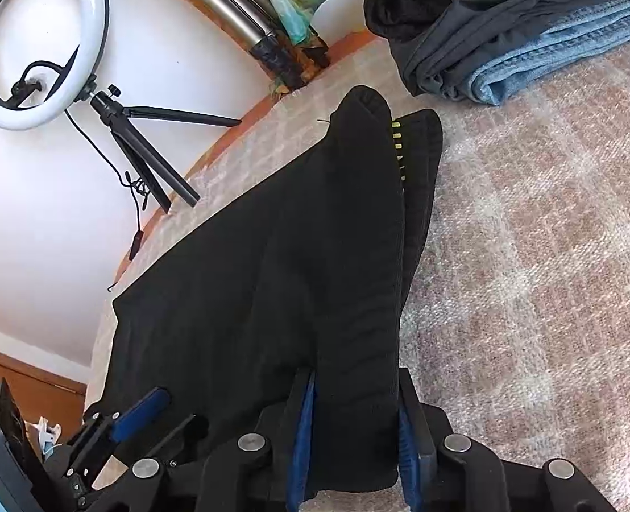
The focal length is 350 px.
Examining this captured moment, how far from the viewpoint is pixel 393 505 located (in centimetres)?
10.5

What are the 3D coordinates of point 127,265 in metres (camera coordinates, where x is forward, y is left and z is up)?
(0.653, 0.390, -0.013)

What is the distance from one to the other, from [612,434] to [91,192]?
75.2cm

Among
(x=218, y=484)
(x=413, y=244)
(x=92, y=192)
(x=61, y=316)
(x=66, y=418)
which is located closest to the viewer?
(x=218, y=484)

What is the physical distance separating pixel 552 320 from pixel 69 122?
64.2cm

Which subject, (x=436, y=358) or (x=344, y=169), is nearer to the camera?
(x=436, y=358)

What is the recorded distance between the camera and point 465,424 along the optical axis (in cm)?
10.5

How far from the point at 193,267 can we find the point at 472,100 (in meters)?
0.25

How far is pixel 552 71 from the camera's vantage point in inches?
5.43

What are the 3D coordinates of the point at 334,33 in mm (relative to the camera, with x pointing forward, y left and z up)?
(366, -17, 273)

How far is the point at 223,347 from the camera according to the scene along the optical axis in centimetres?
21.2

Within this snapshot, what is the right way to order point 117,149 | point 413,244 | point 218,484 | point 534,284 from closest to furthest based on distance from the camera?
point 218,484
point 534,284
point 413,244
point 117,149

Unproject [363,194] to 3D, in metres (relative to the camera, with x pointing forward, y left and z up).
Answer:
(0.151, -0.021, 0.027)

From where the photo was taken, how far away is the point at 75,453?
7.22 inches

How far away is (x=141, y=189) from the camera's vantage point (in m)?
0.50

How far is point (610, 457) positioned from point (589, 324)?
1.80 inches

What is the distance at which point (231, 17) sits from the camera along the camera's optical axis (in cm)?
28.4

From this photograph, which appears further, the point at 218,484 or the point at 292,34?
the point at 292,34

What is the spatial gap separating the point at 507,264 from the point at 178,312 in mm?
260

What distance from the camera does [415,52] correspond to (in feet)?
0.50

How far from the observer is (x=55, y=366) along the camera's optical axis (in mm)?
1425

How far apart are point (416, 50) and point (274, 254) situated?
0.448 feet

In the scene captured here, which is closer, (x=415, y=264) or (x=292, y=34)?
(x=415, y=264)
